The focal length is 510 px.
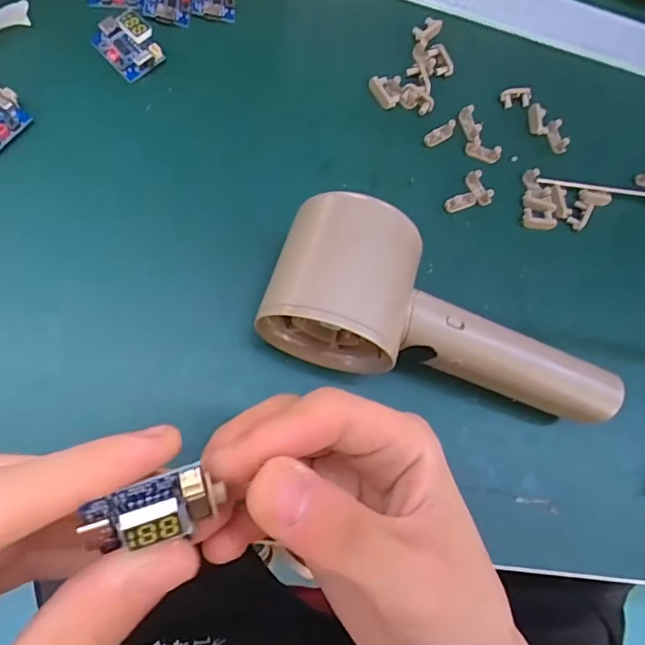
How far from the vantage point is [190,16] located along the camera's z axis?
0.262 m

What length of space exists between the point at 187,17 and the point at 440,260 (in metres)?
0.179

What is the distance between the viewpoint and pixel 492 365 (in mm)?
215

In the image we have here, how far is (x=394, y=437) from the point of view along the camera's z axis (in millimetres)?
170

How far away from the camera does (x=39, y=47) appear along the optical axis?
0.242 meters

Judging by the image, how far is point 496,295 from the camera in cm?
26.7

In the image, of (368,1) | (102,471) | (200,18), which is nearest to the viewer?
(102,471)

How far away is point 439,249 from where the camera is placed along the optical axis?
10.41 inches

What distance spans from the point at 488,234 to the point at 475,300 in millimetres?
38

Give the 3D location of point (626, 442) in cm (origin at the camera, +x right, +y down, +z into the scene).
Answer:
(15.3, 6.1, 25.9)

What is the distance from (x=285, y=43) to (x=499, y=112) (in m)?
0.126

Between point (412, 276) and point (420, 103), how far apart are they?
12.0cm

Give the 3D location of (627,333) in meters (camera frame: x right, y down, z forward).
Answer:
(0.166, 0.006, 0.279)

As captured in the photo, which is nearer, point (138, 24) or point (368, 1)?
point (138, 24)

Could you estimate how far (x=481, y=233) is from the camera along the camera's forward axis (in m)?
0.272

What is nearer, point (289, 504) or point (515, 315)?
point (289, 504)

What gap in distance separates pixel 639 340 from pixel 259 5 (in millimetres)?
273

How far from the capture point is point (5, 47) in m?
0.237

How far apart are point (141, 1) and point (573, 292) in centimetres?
26.8

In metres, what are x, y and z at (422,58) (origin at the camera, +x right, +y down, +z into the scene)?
(0.055, -0.147, 0.286)

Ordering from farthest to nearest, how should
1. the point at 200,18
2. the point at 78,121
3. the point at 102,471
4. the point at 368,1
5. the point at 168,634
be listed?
1. the point at 168,634
2. the point at 368,1
3. the point at 200,18
4. the point at 78,121
5. the point at 102,471

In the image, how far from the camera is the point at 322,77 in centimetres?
27.3

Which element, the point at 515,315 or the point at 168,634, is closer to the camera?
the point at 515,315
